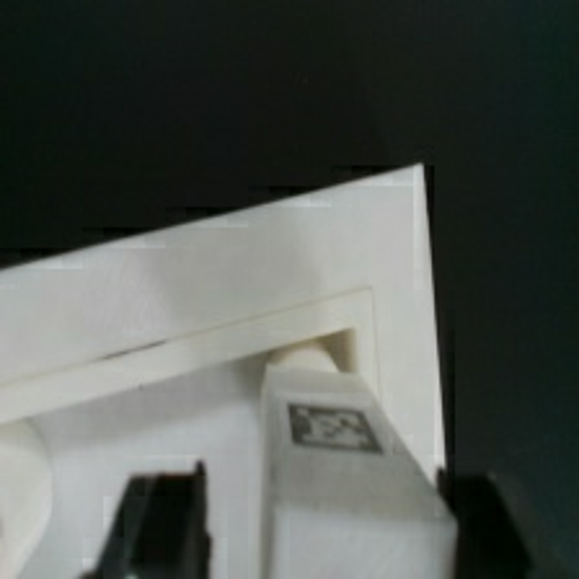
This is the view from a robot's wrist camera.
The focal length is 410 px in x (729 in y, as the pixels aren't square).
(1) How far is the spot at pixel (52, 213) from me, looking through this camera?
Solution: 15.4cm
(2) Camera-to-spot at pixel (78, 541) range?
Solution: 15.9cm
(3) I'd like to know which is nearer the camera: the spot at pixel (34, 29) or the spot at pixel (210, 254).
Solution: the spot at pixel (210, 254)
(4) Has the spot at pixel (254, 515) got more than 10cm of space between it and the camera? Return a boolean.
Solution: true
